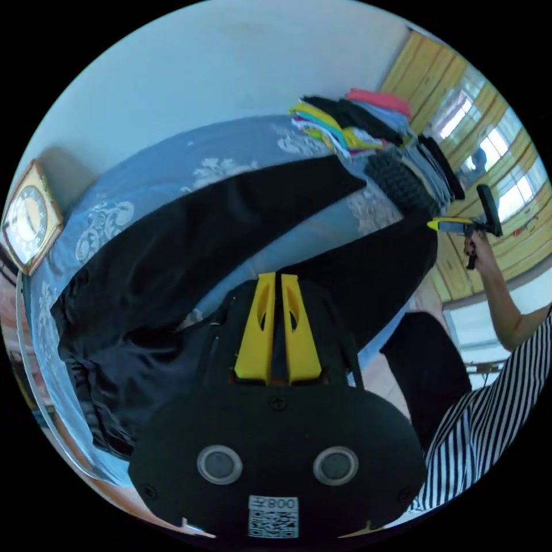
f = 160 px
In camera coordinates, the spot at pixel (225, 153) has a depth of 46.8cm.
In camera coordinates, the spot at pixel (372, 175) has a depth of 57.1cm.
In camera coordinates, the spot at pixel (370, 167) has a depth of 55.7cm.
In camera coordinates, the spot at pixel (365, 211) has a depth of 50.1cm.
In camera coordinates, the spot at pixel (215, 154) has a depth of 45.7cm.
